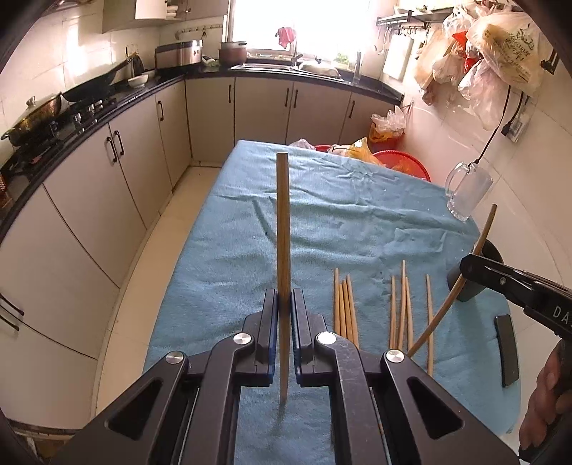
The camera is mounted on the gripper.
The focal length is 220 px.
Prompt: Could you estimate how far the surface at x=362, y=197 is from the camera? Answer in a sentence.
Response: The depth is 17.1 inches.

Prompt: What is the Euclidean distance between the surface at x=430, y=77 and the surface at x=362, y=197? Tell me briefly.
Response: Close to 32.7 inches.

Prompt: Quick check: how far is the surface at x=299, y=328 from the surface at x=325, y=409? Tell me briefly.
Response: Close to 7.5 inches.

